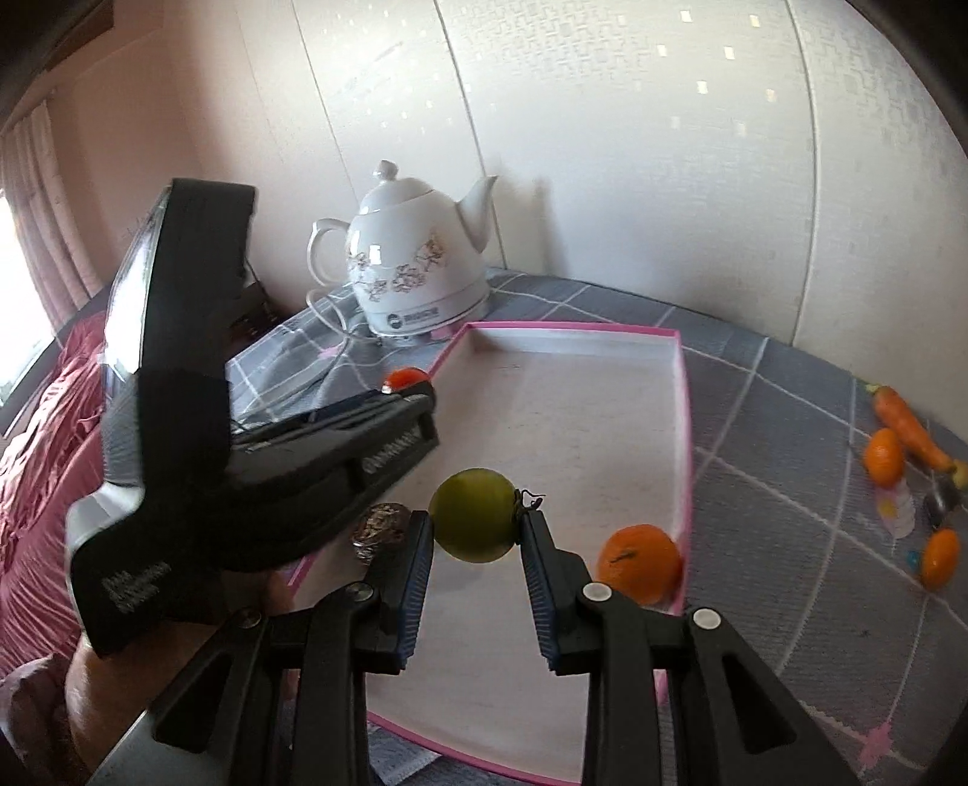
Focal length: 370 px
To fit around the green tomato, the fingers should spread 2.6 centimeters.
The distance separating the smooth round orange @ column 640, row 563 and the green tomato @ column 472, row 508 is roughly 8.5 centimeters.
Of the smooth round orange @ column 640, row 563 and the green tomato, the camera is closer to the green tomato.
